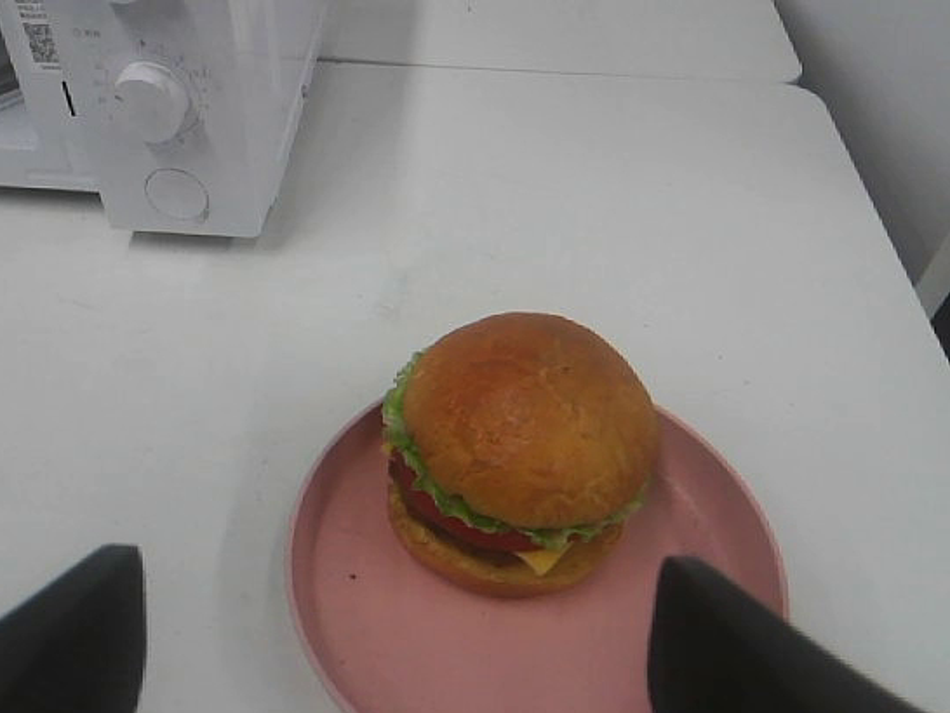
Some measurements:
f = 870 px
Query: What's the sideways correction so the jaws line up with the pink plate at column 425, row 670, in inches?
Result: 0.4 in to the right
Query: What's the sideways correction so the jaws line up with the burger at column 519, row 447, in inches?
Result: 1.8 in to the right
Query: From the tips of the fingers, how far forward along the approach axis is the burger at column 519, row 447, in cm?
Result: 19.8 cm
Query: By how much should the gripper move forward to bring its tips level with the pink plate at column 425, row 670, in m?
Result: 0.187 m
